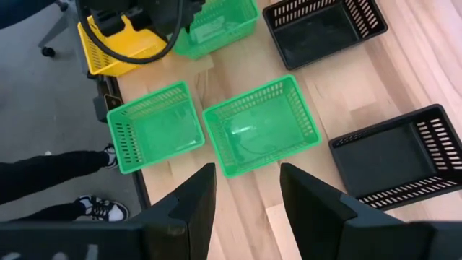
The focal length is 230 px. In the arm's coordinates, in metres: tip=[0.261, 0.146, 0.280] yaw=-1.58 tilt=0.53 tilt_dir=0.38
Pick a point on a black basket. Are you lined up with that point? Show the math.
Black basket: pixel (398, 157)
Going straight down, the gripper lands at: (270, 164)
Gap right in the image ≈ 0.194 m
Gap up in the image ≈ 0.011 m
Image right, in the arm's axes = (cos(yaw), sin(yaw)) = (cos(-1.58), sin(-1.58)) = (-0.009, -1.000)
Image up, in the arm's axes = (-sin(yaw), cos(yaw)) = (1.000, -0.009)
Move = gap right * image right + gap up * image up = 0.194 * (-0.009, -1.000) + 0.011 * (1.000, -0.009) = (0.009, -0.194) m
Target = tip + move = (0.261, 0.146) + (0.009, -0.194) = (0.270, -0.048) m
Length of the move = sqrt(0.009^2 + (-0.194)^2) = 0.194 m
Lined up (within 0.02 m)? 0.194 >= 0.02, so no
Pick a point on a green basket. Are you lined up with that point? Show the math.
Green basket: pixel (154, 126)
Going straight down, the gripper lands at: (270, 164)
Gap right in the image ≈ -0.216 m
Gap up in the image ≈ 0.070 m
Image right, in the arm's axes = (cos(yaw), sin(yaw)) = (cos(-1.58), sin(-1.58)) = (-0.009, -1.000)
Image up, in the arm's axes = (-sin(yaw), cos(yaw)) = (1.000, -0.009)
Move = gap right * image right + gap up * image up = -0.216 * (-0.009, -1.000) + 0.070 * (1.000, -0.009) = (0.072, 0.215) m
Target = tip + move = (0.261, 0.146) + (0.072, 0.215) = (0.333, 0.361) m
Length of the move = sqrt(0.072^2 + 0.215^2) = 0.227 m
Lined up (within 0.02 m)? 0.227 >= 0.02, so no
